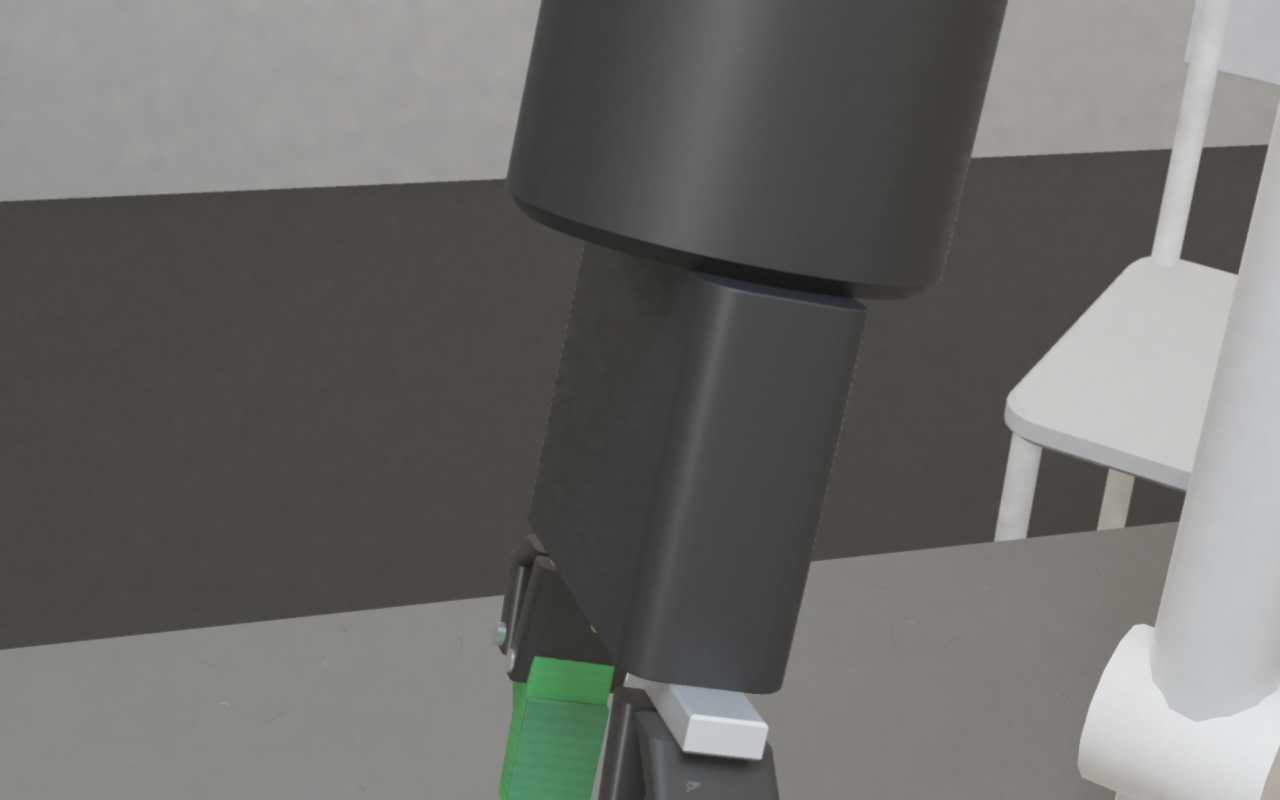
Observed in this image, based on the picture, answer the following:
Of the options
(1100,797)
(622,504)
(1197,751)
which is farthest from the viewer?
(1100,797)

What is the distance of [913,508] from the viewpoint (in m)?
2.77

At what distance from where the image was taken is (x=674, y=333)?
343mm

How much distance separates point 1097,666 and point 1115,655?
24.3cm

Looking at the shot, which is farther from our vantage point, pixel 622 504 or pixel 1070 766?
pixel 1070 766

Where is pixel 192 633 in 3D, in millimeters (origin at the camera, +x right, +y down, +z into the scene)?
(-199, 104, 1013)

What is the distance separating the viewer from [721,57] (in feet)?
1.09

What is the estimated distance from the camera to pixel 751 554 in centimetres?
34.2

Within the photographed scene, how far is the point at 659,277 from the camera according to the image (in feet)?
1.17

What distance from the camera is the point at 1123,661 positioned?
80.1 cm

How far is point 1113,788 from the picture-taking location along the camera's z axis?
0.81 m

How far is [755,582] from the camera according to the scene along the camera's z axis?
1.125 ft

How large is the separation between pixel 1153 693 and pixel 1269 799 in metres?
0.05

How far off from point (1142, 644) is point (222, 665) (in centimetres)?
40.7

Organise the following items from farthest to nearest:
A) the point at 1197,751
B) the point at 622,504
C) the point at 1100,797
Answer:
the point at 1100,797 > the point at 1197,751 > the point at 622,504

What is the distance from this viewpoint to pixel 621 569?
35.2 centimetres

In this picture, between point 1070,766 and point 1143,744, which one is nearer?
point 1143,744

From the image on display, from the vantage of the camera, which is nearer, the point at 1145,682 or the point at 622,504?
the point at 622,504

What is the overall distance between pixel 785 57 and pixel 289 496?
240.1 centimetres

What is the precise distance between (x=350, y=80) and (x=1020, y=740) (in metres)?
2.57

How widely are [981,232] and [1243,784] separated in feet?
9.10

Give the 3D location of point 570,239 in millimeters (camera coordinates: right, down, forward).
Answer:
(-103, -238, 3372)

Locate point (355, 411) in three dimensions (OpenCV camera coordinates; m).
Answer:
(-0.359, 0.015, 2.876)
